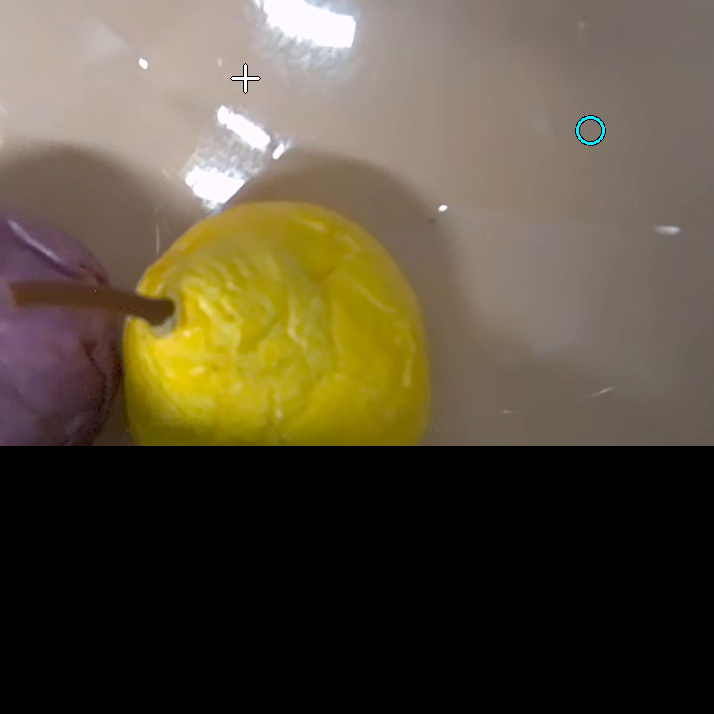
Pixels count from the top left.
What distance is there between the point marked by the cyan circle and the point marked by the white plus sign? 0.060 m.
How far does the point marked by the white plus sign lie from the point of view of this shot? 0.130 m.
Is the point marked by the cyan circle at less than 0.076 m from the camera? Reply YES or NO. NO.
